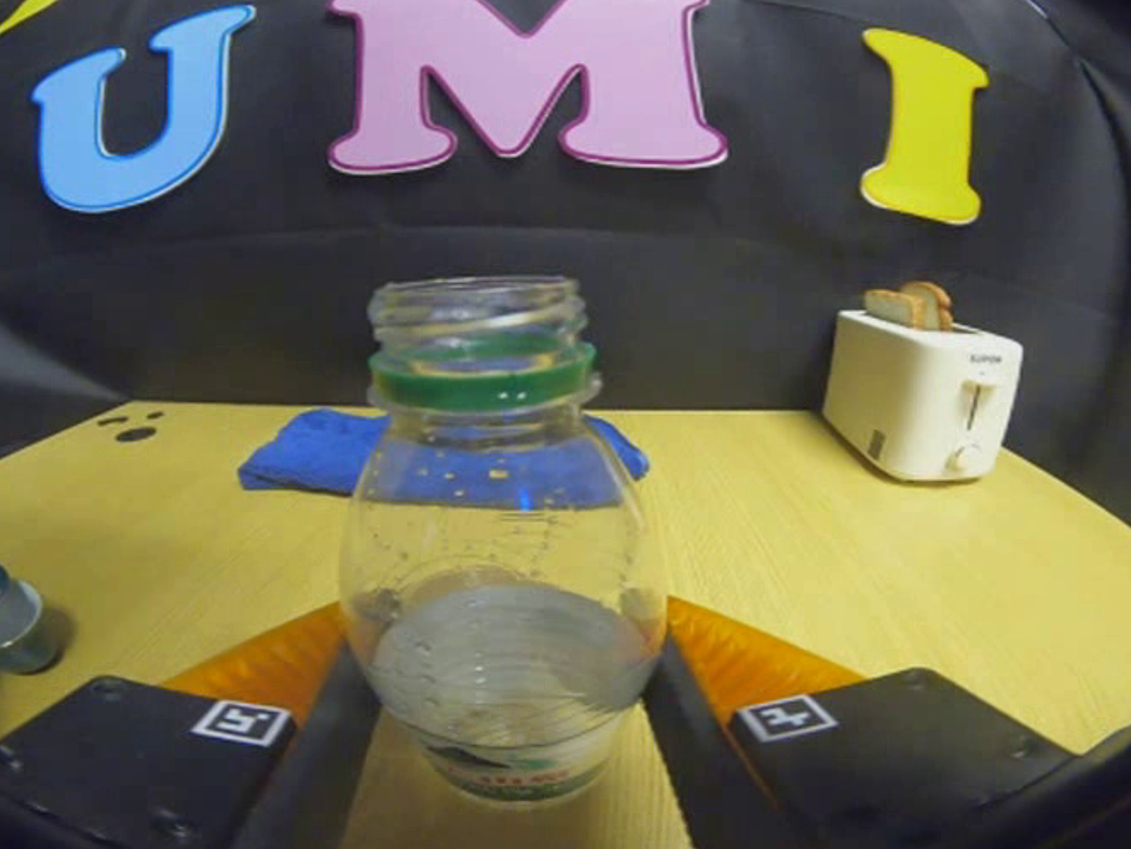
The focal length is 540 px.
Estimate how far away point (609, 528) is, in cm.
9.2
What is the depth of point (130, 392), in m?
0.590
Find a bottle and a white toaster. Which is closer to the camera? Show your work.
Bottle: at (498, 557), depth: about 8.6 cm
White toaster: at (917, 399), depth: about 35.3 cm
Comparison: 8.6 < 35.3
Answer: bottle
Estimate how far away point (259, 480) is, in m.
0.452
